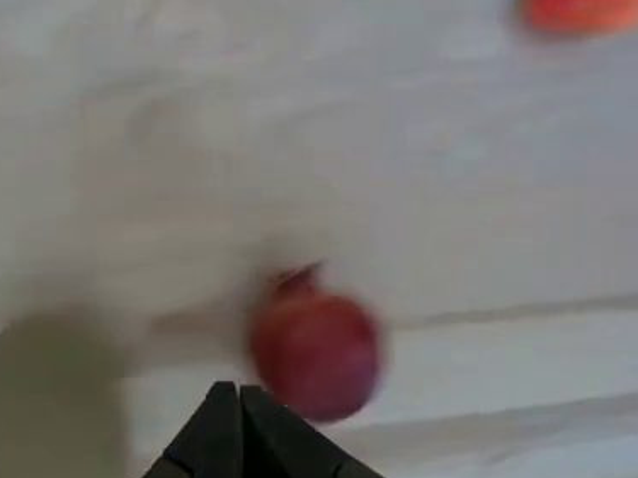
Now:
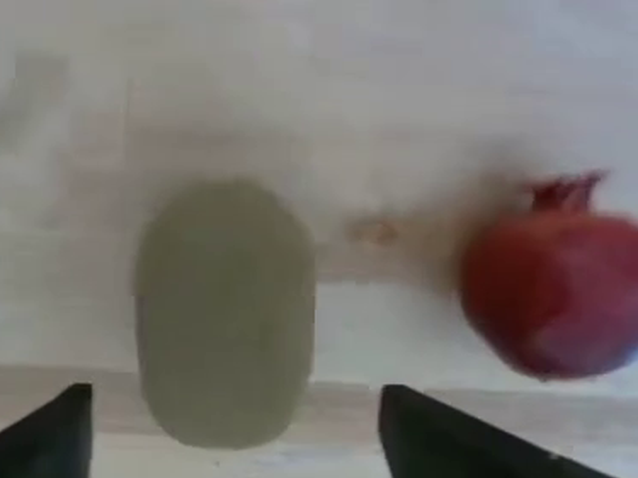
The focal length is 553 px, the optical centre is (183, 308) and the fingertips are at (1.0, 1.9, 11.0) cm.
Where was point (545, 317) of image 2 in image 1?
[291, 380]
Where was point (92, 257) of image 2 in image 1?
out of view
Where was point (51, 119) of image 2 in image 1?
out of view
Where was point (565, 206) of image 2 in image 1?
[298, 290]
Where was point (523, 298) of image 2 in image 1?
[273, 368]
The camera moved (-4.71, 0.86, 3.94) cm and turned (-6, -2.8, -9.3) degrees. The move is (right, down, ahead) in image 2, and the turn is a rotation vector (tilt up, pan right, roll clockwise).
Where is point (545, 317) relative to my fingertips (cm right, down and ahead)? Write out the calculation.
Match in image 1: (291, 380)
Lens distortion: small
With the camera's turn undone = (291, 380) rotated by (6, 2.8, 9.3) degrees = (310, 341)
Disparity in x = 310 - 545 = -235 px
Pixels from centre = 310 - 183 = 127 px
Depth = (focal length × move right - pixels from centre × move ahead) / disparity = (553 × (-4.71) - 127 × 3.94) / (-235) = (-2604.63 - 500.38) / (-235) = -3105.01 / (-235) = 13.2 cm
Right of the camera = (x - centre x) × depth / focal length = (545 - 183) × 13.2 / 553 = 8.6 cm
Down from the camera = (y - centre y) × depth / focal length = (317 - 308) × 13.2 / 553 = 0.2 cm
Offset = (right, down, depth) - fingertips = (8.6, 0.2, 13.2) - (1.0, 1.9, 11.0) = (7.6, -1.7, 2.2) cm
Between the fingers? no
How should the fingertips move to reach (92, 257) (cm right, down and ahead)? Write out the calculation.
Match in image 1: out of view, so can't triangulate
Estimated depth ≈ 16.4 cm
Right of the camera = (x - centre x) × depth / focal length = (92 - 183) × 16.4 / 553 = -2.7 cm
Down from the camera = (y - centre y) × depth / focal length = (257 - 308) × 16.4 / 553 = -1.5 cm
Offset = (right, down, depth) - fingertips = (-2.7, -1.5, 16.4) - (1.0, 1.9, 11.0) = (-3.7, -3.4, 5.4) cm
Between the fingers? no
